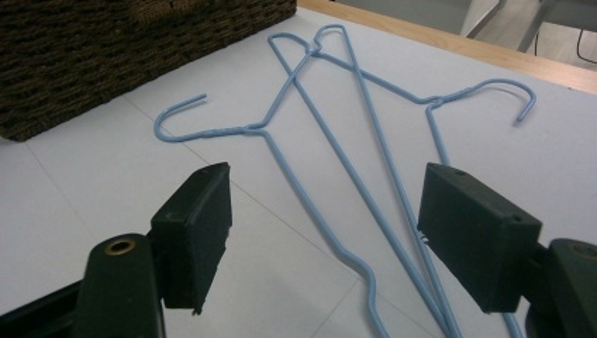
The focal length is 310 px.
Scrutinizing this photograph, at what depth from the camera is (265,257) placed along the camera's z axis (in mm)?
189

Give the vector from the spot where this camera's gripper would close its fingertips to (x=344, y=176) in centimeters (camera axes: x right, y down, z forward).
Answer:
(2.6, 0.0, 12.0)

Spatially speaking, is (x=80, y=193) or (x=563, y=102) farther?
(x=563, y=102)

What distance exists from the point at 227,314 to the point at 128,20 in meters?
0.274

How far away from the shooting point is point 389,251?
0.189 meters

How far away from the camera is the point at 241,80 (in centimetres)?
32.7

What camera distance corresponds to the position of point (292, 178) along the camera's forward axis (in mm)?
231

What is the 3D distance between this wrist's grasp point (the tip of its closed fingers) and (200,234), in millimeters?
51

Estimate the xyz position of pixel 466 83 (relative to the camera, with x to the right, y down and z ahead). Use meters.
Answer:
(0.173, -0.087, 0.312)

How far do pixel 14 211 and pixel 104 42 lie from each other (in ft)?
0.532

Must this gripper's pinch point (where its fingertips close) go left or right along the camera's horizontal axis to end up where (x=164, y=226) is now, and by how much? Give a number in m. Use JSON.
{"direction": "left", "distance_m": 0.039}

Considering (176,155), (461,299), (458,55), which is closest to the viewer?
(461,299)

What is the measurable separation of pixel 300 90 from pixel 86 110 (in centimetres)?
20.9

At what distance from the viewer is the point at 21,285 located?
180 millimetres

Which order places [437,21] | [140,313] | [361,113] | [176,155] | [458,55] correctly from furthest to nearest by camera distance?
[437,21], [458,55], [361,113], [176,155], [140,313]

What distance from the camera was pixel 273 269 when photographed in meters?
0.183

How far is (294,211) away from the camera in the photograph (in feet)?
0.693

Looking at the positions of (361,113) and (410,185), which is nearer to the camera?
(410,185)

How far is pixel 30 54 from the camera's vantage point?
0.807ft

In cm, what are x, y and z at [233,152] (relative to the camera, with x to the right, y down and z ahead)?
(-5.3, -1.3, 25.2)

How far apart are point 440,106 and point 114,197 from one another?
28.7cm

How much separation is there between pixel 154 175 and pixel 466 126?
0.265 metres

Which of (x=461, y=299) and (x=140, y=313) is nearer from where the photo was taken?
(x=140, y=313)

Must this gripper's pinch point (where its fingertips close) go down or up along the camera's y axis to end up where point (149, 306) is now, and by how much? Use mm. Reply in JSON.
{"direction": "down", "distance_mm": 16}

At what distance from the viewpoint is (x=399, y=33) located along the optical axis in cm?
44.0

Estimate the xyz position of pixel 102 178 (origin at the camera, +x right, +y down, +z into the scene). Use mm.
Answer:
(-152, 8, 236)

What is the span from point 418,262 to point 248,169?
0.447 ft
